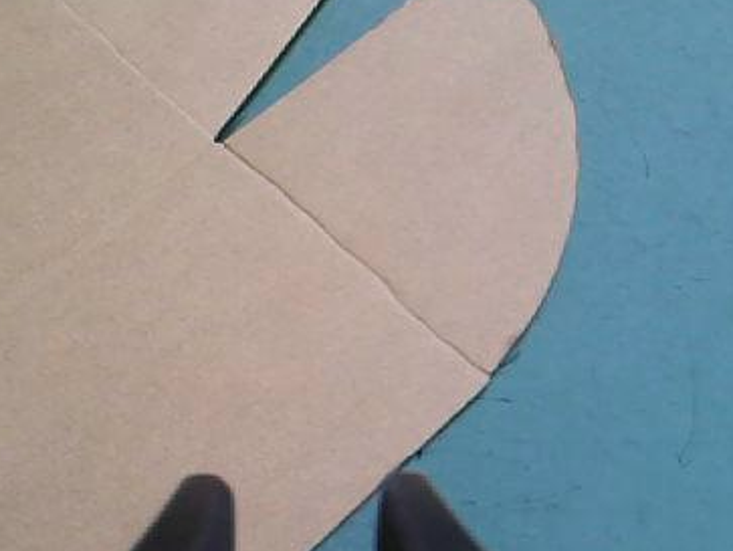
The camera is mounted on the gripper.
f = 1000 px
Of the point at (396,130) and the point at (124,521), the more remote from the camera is the point at (396,130).
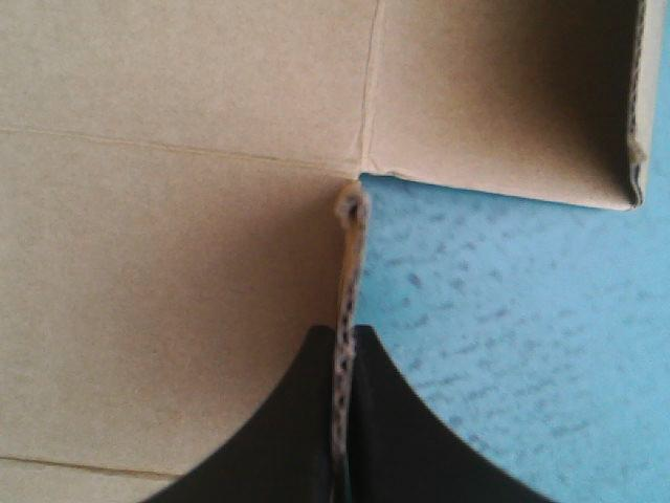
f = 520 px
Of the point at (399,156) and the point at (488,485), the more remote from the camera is the point at (399,156).
